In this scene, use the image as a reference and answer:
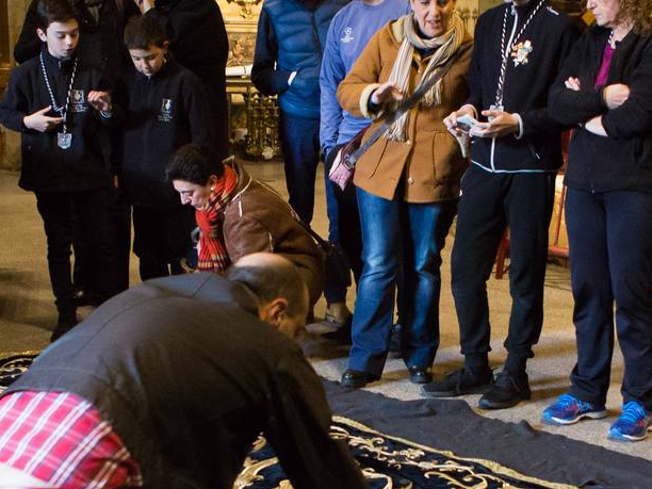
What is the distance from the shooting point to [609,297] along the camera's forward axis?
451cm

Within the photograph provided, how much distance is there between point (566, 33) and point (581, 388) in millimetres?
1296

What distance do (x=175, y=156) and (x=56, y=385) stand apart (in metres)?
2.63

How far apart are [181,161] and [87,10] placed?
1.73 meters

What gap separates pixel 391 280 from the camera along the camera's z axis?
512 centimetres

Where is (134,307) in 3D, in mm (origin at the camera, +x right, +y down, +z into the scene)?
(-353, 117, 2337)

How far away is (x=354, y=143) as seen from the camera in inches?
203

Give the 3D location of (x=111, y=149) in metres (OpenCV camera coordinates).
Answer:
(-0.98, -0.43, 5.80)

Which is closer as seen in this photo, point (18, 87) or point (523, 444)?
point (523, 444)

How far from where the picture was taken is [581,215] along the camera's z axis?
448 centimetres

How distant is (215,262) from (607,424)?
1.58 metres

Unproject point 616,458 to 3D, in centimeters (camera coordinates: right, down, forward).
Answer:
(98, 72, 421)

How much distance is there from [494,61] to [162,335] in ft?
9.03

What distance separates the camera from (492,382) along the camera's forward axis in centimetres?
505

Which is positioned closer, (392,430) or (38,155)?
(392,430)

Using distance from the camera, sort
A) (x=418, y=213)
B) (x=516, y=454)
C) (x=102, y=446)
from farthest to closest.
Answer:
(x=418, y=213)
(x=516, y=454)
(x=102, y=446)

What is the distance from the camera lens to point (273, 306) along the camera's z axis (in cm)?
255

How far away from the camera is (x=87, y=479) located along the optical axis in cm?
213

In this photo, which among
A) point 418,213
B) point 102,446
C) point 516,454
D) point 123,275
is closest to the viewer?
point 102,446

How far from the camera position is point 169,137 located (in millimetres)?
5649

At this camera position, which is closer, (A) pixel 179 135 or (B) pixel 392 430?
(B) pixel 392 430

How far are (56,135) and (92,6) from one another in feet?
2.41

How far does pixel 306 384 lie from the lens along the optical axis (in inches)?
93.2
